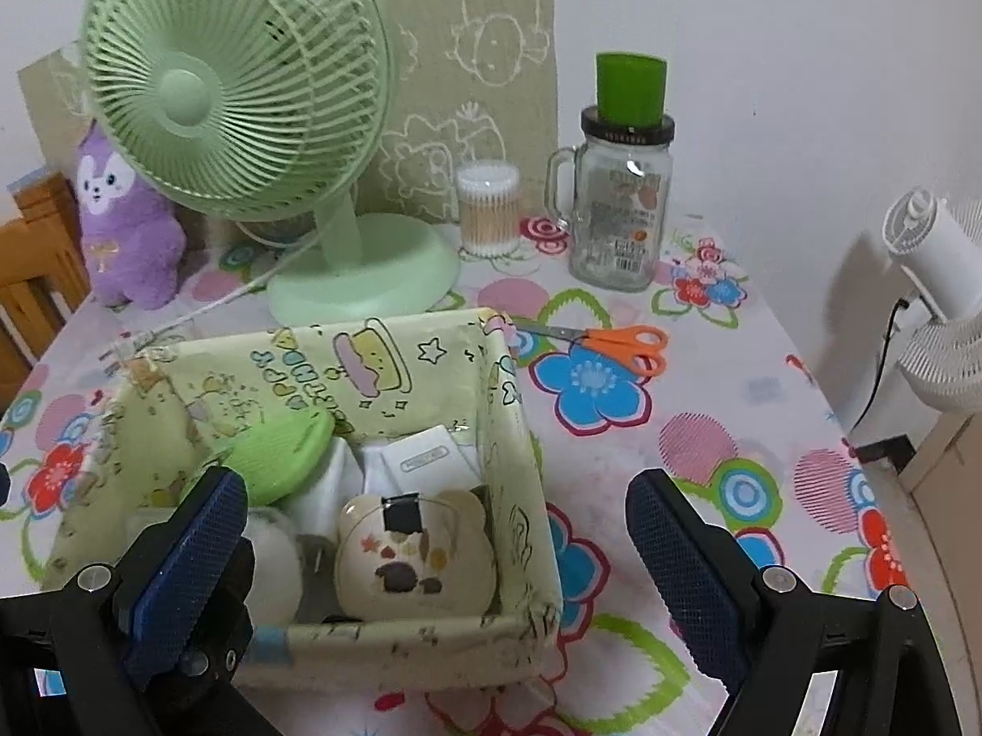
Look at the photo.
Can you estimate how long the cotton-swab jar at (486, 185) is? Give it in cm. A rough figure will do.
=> Somewhere around 9 cm.
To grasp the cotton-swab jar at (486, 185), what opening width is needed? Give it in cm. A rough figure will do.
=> I'd put it at 5 cm.
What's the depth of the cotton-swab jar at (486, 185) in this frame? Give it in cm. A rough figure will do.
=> It's 41 cm away.
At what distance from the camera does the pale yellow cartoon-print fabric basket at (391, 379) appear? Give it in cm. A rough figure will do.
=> Roughly 26 cm.
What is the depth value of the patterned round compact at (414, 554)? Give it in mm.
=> That's 211 mm.
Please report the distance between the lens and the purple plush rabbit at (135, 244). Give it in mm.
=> It's roughly 418 mm from the lens.
